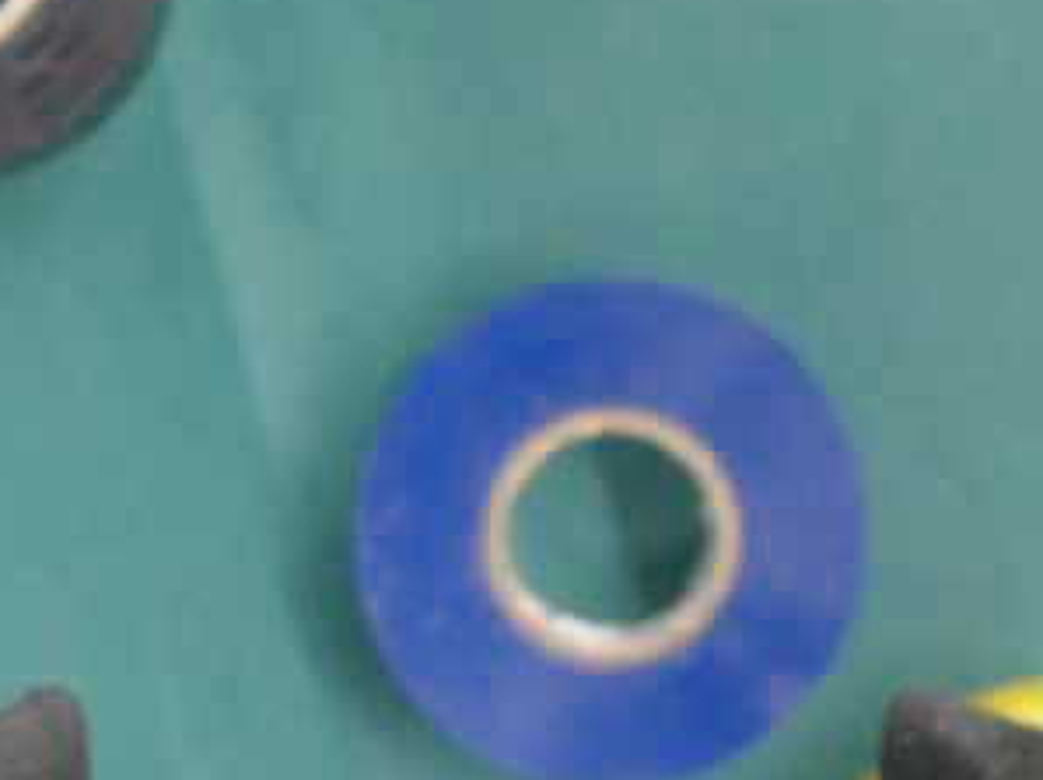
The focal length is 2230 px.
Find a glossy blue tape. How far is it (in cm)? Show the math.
Location: (614, 529)
Edge pixels: (355, 535), (862, 535)
Apparent size = 862 − 355 = 507 px
Physical size ≈ 7.5 cm
Depth = focal length × physical size / apparent size = 2230 × 7.5 / 507 = 33.0 cm
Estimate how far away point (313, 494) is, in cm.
34.2
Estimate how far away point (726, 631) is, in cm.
33.0
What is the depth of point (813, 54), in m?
0.33
